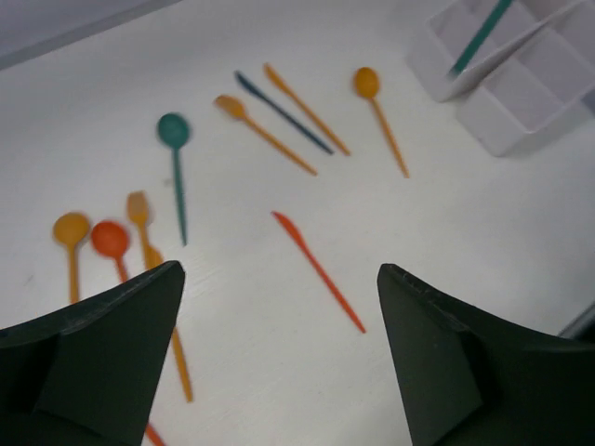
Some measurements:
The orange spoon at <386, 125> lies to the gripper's right.
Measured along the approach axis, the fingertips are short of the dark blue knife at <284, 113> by 36.7 cm.
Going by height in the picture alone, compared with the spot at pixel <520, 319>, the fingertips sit higher.
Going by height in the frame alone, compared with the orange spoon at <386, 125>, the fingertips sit lower.
